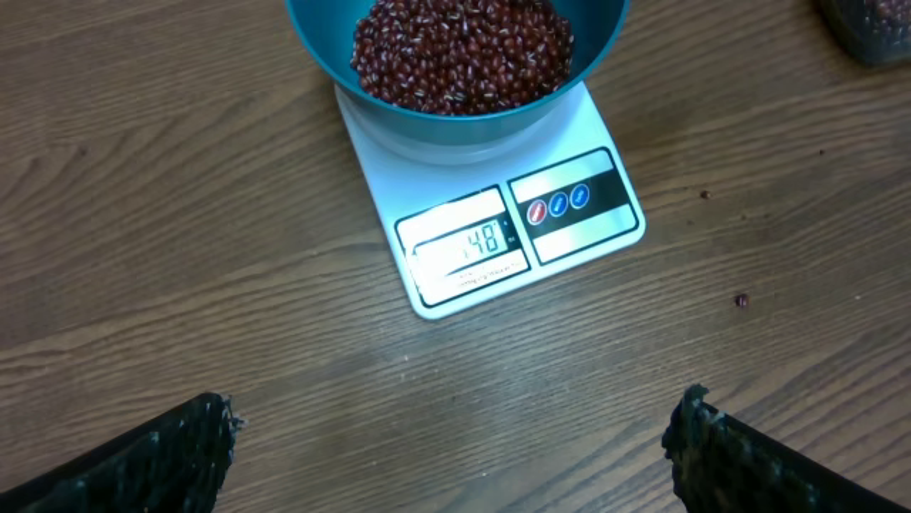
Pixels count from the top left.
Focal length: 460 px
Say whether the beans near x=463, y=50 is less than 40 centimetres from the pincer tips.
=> yep
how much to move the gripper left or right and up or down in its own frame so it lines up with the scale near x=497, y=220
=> It's 2.4 centimetres right and 3.1 centimetres down in the gripper's frame.
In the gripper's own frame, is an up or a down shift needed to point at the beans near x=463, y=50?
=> To aim directly at the beans near x=463, y=50, the end effector must shift, in its own frame, up.
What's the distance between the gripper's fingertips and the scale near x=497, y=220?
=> The gap is 19.4 centimetres.
